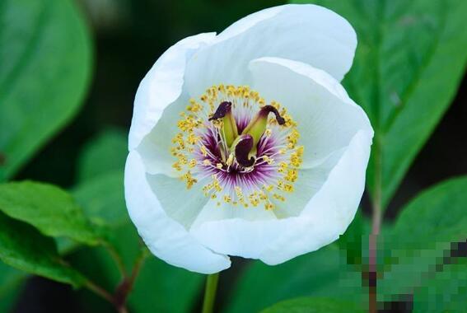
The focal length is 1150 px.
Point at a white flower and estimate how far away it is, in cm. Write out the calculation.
Pixel: (249, 141)
Edges: (167, 262), (335, 15)
Span in the image = √((335 - 167)² + (262 - 15)²) = 299 px
True span ≈ 7.2 cm
Distance = focal length · true span / span in the image = 1150 · 7.2 / 299 = 27.7 cm
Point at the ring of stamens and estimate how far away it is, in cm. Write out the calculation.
Pixel: (220, 149)
Edges: (180, 118), (296, 180)
Span in the image = √((296 - 180)² + (180 - 118)²) = 132 px
True span ≈ 3.3 cm
Distance = focal length · true span / span in the image = 1150 · 3.3 / 132 = 28.8 cm
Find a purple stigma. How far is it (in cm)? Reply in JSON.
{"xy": [244, 151], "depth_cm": 28.3}
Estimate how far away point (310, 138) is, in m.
0.29
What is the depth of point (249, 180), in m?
0.29
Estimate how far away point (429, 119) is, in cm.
30.7
